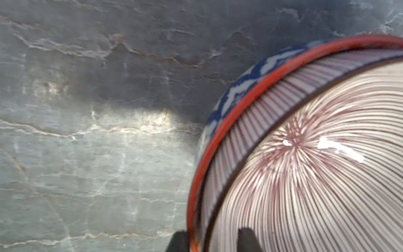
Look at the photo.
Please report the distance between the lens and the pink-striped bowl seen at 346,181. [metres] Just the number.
0.141

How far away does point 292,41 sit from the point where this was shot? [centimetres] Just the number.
13.7

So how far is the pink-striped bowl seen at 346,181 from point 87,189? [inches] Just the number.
5.4

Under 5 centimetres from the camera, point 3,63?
nope

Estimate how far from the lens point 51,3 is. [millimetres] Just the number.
107

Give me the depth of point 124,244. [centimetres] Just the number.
17.7

